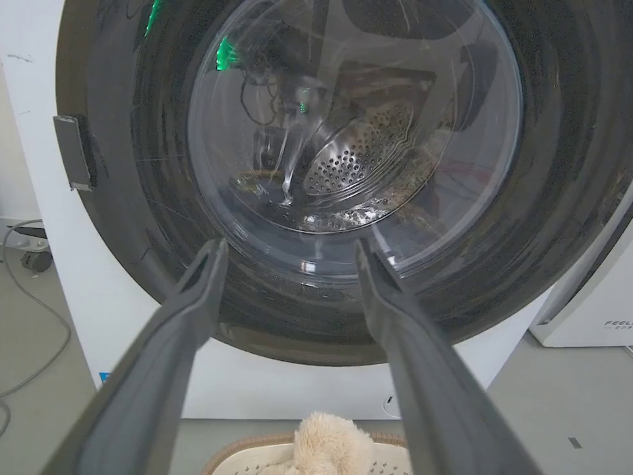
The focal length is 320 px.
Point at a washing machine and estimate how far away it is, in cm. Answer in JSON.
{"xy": [166, 84], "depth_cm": 26.8}
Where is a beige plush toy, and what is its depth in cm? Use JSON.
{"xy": [333, 446], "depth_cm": 35.5}
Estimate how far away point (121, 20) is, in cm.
22.8
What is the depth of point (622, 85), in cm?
23.9
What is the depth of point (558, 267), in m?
0.315
